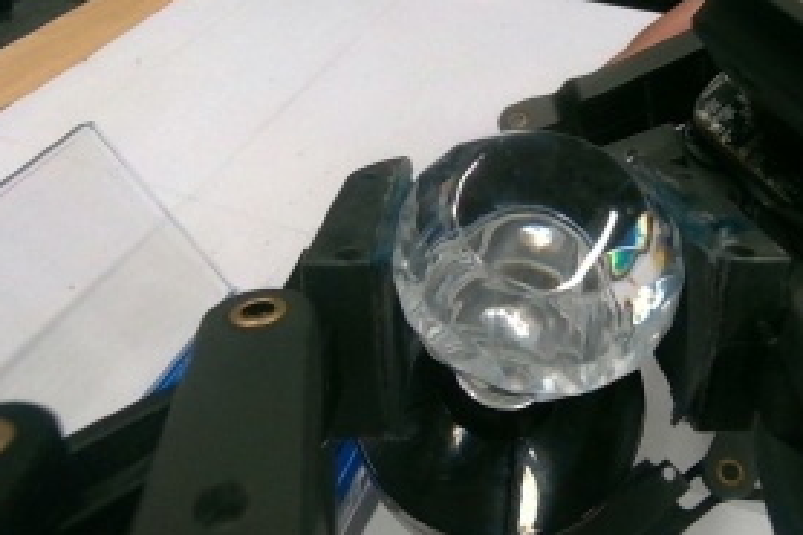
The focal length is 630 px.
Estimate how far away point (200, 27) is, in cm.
43.0
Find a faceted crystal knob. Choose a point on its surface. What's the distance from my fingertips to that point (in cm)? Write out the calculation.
Where the fingertips would meet: pixel (516, 225), depth ≈ 10.8 cm
Faceted crystal knob: pixel (535, 253), depth ≈ 9.0 cm
Ahead = object depth − fingertip depth = 9.0 − 10.8 = -1.8 cm
Right of the fingertips ≈ 0.2 cm
Down from the fingertips ≈ 0.5 cm
Straight-line distance = √(ahead² + right² + down²) = √((-1.8)² + 0.2² + 0.5²) = 1.9 cm
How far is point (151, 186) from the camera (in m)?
0.323
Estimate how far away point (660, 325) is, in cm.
8.7
